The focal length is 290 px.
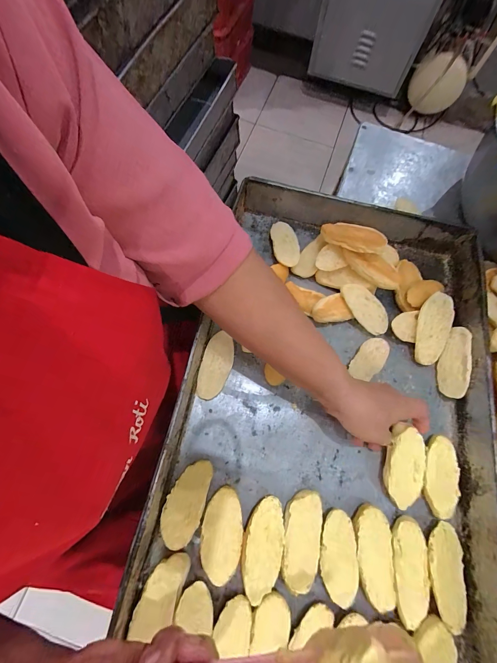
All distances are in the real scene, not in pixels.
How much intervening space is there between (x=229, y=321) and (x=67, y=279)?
0.154 m

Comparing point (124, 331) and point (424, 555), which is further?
point (424, 555)

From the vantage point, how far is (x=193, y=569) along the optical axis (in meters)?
0.323

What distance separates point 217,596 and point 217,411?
0.639 ft

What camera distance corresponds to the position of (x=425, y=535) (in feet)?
1.122

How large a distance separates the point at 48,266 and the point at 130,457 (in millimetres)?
167

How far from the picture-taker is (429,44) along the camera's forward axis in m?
1.364

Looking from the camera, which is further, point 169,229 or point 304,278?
point 304,278

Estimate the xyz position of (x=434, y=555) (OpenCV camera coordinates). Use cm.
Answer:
(20.7, 24.9, 32.4)

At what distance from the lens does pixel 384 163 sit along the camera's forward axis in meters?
0.561

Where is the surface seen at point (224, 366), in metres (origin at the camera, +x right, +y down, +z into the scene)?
(-0.032, 0.047, 0.390)

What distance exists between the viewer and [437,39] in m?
1.328

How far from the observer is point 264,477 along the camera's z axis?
1.188ft

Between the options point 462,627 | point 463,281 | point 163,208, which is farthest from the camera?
point 463,281

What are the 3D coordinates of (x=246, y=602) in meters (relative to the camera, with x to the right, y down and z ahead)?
(-0.002, 0.282, 0.303)

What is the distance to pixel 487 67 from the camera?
1.523m

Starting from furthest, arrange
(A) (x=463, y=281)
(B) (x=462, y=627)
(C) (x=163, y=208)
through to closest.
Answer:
(A) (x=463, y=281)
(B) (x=462, y=627)
(C) (x=163, y=208)

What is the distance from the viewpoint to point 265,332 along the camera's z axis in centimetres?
27.9

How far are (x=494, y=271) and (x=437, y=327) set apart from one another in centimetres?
15.2

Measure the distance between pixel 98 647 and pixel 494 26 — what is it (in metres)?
2.073

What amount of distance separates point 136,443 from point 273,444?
0.186 m

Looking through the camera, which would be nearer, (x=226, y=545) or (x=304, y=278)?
(x=226, y=545)

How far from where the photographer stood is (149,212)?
0.196m
